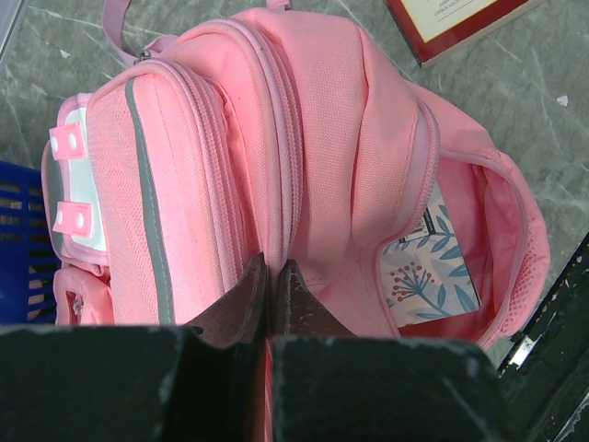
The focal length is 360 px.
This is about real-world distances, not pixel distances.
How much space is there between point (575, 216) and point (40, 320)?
20.52 inches

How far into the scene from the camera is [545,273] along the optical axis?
0.241 metres

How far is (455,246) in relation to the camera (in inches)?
8.69

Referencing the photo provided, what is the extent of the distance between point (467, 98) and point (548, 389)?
27.1 centimetres

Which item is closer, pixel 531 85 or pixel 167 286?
pixel 167 286

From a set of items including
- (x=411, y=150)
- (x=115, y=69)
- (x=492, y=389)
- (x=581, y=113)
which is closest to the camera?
(x=492, y=389)

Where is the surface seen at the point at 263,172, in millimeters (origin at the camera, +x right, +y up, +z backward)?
(-10, 18, -128)

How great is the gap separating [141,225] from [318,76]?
0.100 m

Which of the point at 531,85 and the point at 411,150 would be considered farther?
the point at 531,85

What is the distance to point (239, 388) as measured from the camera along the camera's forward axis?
58mm

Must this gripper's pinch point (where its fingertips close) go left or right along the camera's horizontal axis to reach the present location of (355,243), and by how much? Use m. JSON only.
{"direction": "right", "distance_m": 0.033}

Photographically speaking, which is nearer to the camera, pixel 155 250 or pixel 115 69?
pixel 155 250

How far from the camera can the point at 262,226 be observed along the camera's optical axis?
0.438 ft

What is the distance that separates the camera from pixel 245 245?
0.140 m

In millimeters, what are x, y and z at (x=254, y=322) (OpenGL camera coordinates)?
(-9, -23, -82)

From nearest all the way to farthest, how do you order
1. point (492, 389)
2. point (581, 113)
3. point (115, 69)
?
point (492, 389) < point (581, 113) < point (115, 69)

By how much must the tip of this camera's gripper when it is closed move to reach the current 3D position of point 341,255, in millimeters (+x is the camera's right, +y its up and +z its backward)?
(27, 4, -4)

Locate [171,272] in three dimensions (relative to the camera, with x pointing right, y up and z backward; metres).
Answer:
(-0.052, -0.021, -0.155)

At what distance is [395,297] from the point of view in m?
0.227

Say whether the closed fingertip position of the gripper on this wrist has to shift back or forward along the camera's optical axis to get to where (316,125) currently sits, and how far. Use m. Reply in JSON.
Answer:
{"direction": "back", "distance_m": 0.019}

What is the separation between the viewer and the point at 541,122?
319 millimetres

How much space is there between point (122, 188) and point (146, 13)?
0.369 meters

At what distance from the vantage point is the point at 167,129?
141 millimetres

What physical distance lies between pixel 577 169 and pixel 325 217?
295 millimetres

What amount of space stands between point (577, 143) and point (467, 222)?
0.405ft

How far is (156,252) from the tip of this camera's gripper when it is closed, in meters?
0.055

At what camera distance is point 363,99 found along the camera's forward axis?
0.435 ft
